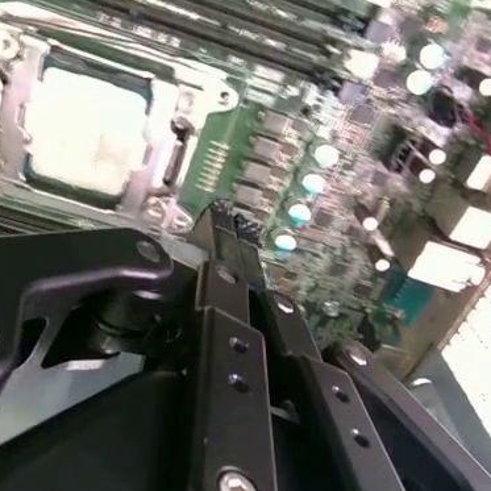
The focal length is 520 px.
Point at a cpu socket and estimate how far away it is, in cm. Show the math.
Pixel: (95, 113)
Edges: (59, 210), (108, 29)
Size in the image = √((108 − 59)² + (210 − 29)²) = 188 px
True size ≈ 7.5 cm
Distance from the camera = focal length × true size ÷ size in the image = 520 × 7.5 ÷ 188 = 20.7 cm
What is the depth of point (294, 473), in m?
0.08
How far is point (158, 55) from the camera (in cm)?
19.1
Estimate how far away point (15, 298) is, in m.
0.08
